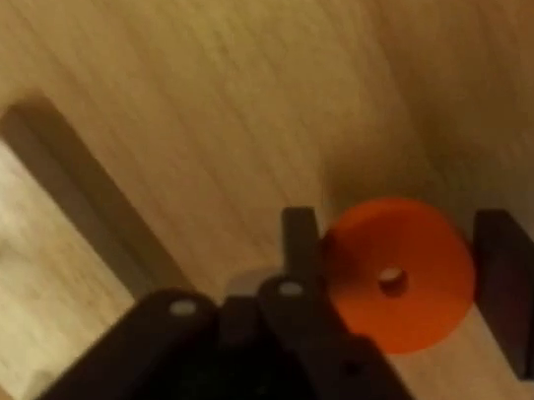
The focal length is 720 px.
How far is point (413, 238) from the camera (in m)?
0.16
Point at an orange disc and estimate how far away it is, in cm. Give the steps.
Location: (393, 247)
Edge pixels: (358, 205), (439, 340)
Span in the image = sqrt((439 - 358)^2 + (340 - 205)^2) = 157 px
Physical span ≈ 3.6 cm
Distance from the camera = focal length * physical span / span in the image = 720 * 3.6 / 157 = 16.5 cm
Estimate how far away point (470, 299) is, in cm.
16.0
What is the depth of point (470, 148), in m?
0.17
